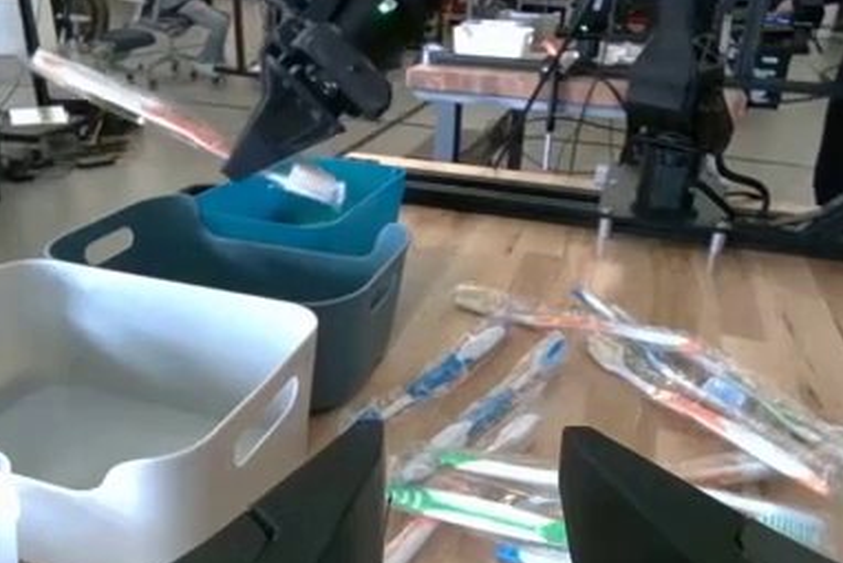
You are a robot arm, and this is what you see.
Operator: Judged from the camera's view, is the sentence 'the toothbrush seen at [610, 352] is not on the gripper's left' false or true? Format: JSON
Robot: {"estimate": "true"}
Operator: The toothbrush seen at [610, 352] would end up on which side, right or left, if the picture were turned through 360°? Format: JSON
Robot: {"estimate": "right"}
